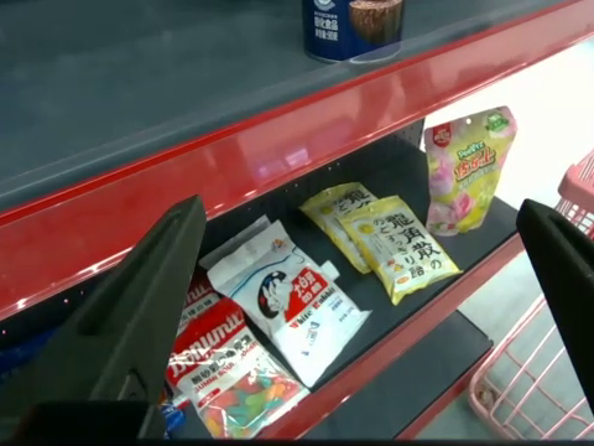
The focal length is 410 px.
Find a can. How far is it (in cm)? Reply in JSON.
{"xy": [352, 26], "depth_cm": 23.5}
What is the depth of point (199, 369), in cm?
49.4
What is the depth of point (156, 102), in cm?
22.2
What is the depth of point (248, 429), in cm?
47.5
